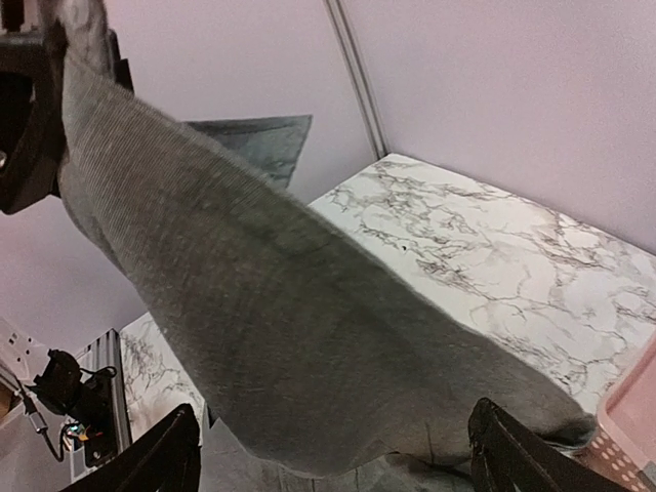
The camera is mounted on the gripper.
**Question:** Tell me which of the spot at pixel (146, 340) and the spot at pixel (351, 73) sits nearer to the lens.
**Answer:** It looks like the spot at pixel (146, 340) is nearer.

**Question:** depth of the spot at pixel (493, 150)
I need it in mm.
**Answer:** 517 mm or so.

**Question:** What's the distance from my viewpoint to the spot at pixel (486, 258)? I need it in mm.
**Answer:** Roughly 446 mm.

**Question:** How much farther off is the spot at pixel (144, 369) than the spot at pixel (577, 236)? I need it in mm.
**Answer:** 83 mm, approximately.

**Question:** What's the camera depth reading for the spot at pixel (482, 87)? I need it in mm.
**Answer:** I'd say 460 mm.

**Question:** How distant is the spot at pixel (146, 340) from the spot at pixel (486, 258)? I need it in mm.
**Answer:** It's about 569 mm.

**Question:** If you measured straight from the spot at pixel (144, 369) to the spot at pixel (577, 236) with a ruler, what would you get? I need it in mm.
**Answer:** Somewhere around 694 mm.

